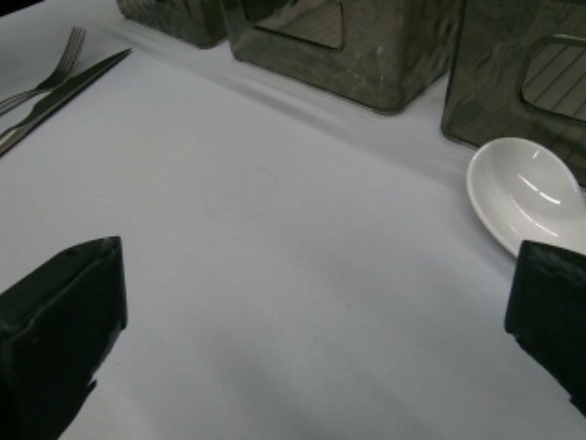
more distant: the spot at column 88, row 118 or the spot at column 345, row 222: the spot at column 88, row 118
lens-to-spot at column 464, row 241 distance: 17.0 cm
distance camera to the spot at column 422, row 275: 16.2 cm
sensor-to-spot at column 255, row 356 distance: 14.8 cm
